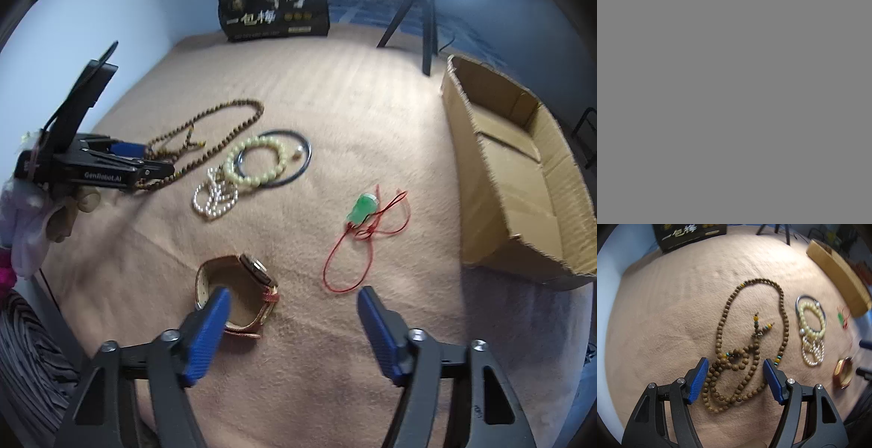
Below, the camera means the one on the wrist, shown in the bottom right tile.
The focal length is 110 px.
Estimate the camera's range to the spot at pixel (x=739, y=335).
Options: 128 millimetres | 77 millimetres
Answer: 128 millimetres
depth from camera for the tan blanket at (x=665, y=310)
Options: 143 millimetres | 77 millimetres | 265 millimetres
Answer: 143 millimetres
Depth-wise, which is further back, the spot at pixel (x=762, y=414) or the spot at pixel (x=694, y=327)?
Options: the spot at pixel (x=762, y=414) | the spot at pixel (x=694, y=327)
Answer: the spot at pixel (x=694, y=327)
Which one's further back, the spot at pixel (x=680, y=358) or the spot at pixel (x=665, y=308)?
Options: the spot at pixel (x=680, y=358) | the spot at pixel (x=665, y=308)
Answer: the spot at pixel (x=665, y=308)
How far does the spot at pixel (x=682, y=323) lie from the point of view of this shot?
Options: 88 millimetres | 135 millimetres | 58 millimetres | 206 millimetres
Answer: 135 millimetres
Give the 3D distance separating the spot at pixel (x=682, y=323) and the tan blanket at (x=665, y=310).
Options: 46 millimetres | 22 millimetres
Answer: 46 millimetres
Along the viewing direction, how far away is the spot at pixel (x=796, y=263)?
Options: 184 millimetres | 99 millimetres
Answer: 184 millimetres
